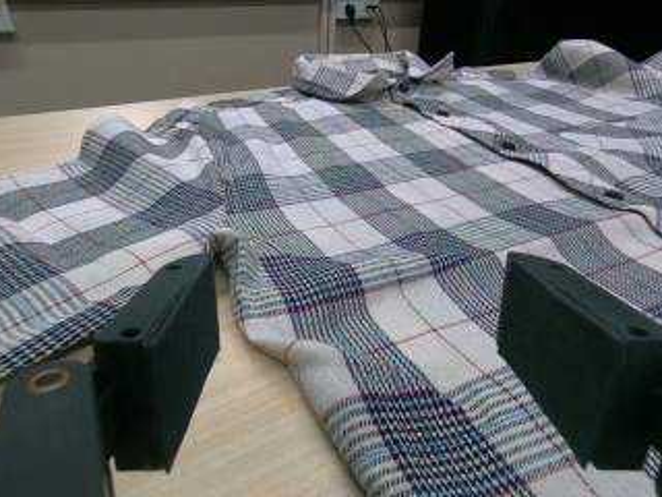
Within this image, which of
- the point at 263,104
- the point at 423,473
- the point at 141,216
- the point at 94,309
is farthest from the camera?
the point at 263,104

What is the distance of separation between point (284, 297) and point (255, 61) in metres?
1.58

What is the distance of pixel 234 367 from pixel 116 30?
4.957 feet

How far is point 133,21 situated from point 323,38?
0.66 m

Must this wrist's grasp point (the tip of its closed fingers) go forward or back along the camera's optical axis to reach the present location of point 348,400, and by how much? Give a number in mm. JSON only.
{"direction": "forward", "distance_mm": 28}

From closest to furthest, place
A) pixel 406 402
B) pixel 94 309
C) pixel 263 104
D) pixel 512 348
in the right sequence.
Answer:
pixel 512 348 → pixel 406 402 → pixel 94 309 → pixel 263 104

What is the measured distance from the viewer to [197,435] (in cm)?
14.2

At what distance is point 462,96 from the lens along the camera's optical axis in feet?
1.52

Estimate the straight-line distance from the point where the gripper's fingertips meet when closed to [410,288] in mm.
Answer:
92

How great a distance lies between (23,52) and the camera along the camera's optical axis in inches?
50.06

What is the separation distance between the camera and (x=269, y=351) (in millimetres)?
167

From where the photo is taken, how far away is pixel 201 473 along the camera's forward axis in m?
0.13

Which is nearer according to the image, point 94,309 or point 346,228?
point 94,309

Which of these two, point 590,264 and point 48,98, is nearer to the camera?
point 590,264

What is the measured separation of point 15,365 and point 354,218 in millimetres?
169

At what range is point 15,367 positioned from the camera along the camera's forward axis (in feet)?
0.51

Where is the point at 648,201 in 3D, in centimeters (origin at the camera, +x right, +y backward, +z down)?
(18.7, -26.6, -2.7)

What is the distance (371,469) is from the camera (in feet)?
0.41

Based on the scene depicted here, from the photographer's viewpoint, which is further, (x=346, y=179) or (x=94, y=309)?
(x=346, y=179)

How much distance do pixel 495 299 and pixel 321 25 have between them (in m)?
1.65

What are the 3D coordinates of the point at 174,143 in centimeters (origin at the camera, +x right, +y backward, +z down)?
(-11.3, -32.1, -7.5)

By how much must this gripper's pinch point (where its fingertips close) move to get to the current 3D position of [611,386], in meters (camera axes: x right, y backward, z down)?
(0.036, 0.043, 0.014)

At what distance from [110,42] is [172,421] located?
1585 millimetres

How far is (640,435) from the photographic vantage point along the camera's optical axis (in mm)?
71

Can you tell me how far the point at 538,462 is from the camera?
0.14 metres

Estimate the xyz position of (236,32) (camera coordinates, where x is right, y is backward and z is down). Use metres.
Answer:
(-0.319, -1.508, -0.732)

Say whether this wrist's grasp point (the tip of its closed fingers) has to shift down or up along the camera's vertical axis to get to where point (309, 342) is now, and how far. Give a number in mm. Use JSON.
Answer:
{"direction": "down", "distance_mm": 26}
